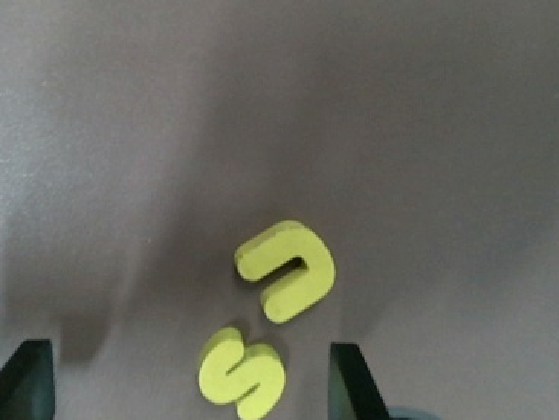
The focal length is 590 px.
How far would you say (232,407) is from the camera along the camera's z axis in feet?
0.588

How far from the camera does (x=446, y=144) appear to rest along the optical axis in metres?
0.176

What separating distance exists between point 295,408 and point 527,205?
0.304 feet

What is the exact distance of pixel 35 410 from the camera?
142mm

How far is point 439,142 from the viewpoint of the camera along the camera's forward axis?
17.6cm

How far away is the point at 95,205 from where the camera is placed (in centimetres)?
16.2

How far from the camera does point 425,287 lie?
0.183m

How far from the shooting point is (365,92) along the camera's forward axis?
0.169 metres

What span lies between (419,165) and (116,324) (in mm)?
99

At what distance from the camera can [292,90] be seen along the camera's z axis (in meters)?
0.165

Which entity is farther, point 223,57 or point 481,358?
point 481,358

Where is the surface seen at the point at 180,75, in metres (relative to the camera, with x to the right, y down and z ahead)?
(-0.027, -0.037, 0.159)

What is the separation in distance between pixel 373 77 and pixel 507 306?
0.269 feet

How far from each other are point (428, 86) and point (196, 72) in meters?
0.067

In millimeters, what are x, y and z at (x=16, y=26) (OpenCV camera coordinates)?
(-71, -49, 149)

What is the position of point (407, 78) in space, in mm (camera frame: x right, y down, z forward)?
(37, -38, 171)

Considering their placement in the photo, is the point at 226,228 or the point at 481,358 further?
the point at 481,358

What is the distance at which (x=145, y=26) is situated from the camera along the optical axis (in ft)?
0.509

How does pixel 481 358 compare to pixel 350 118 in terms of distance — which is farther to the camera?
pixel 481 358

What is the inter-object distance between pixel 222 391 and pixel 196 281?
3.1 cm
